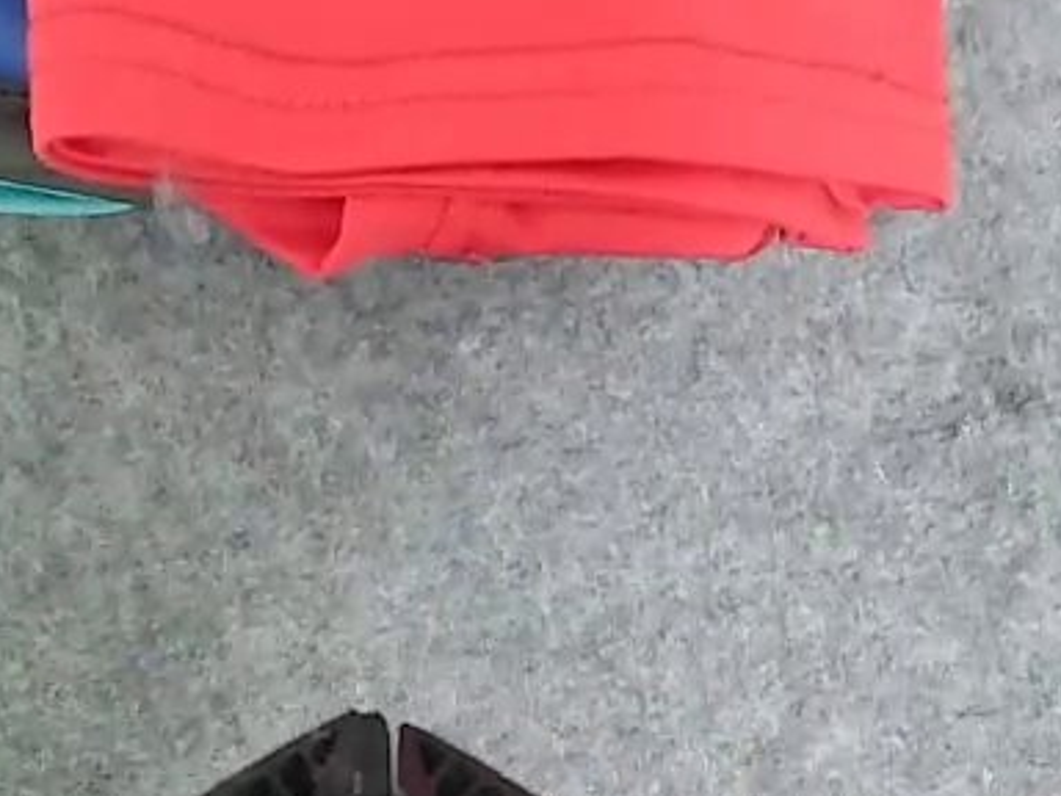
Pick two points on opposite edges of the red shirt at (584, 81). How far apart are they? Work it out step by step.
Real size: about 13.4 cm
Opposite edges: (31, 81), (946, 81)
Apparent size = 946 - 31 = 915 px
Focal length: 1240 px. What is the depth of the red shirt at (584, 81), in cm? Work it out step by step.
Depth = focal length * real size / apparent size = 1240 * 13.4 / 915 = 18.2 cm
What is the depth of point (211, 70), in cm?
15.9
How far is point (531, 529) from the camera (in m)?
0.267
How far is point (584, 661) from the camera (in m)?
0.275
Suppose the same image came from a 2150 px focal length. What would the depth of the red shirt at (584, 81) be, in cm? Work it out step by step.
Depth = focal length * real size / apparent size = 2150 * 13.4 / 915 = 31.5 cm
